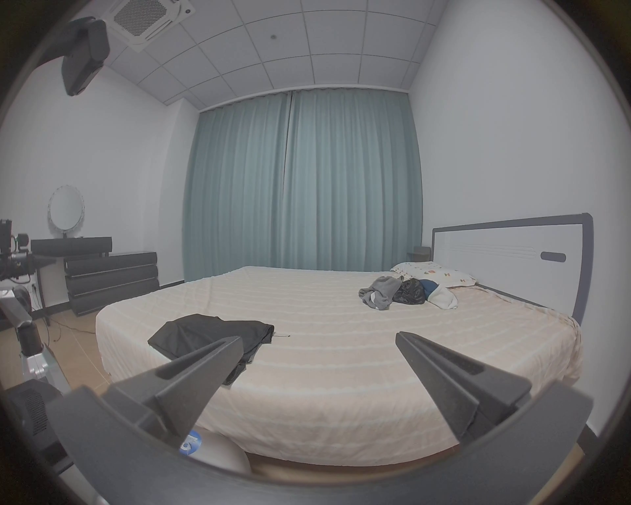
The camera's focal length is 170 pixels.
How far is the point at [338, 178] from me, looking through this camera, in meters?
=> 1.867 m
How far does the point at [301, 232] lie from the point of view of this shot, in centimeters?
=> 195.0 cm
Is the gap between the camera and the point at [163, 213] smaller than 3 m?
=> yes
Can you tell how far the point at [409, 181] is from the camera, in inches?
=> 70.7 in
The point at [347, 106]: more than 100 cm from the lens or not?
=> yes
